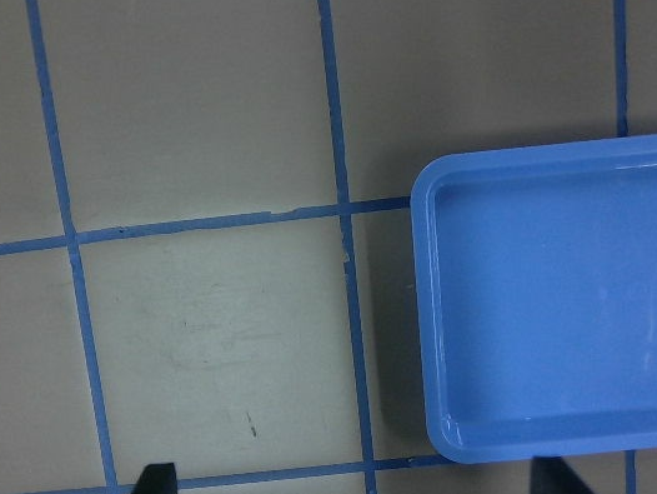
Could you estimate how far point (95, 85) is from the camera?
48.7 cm

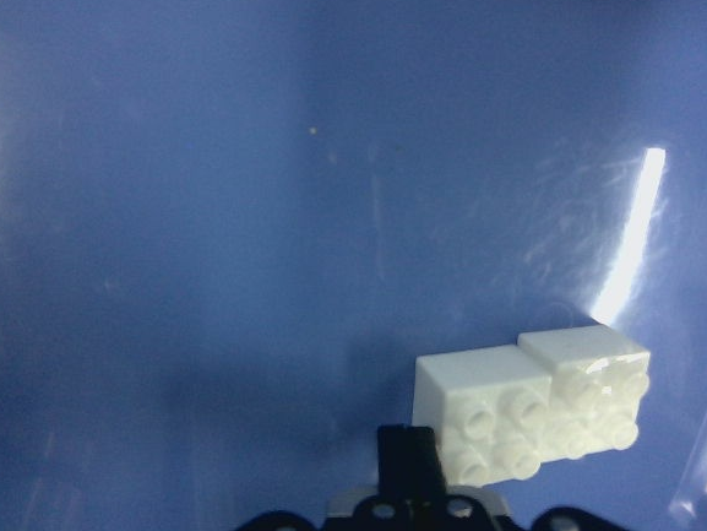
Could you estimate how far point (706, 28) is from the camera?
16.1 cm

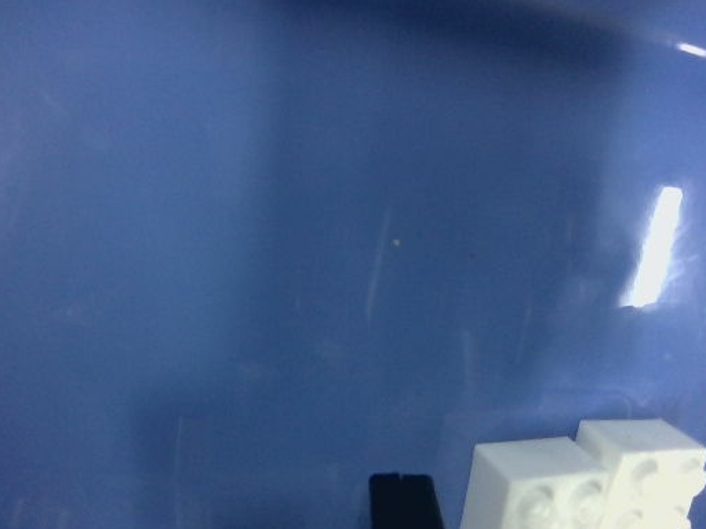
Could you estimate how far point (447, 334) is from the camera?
16.9 cm

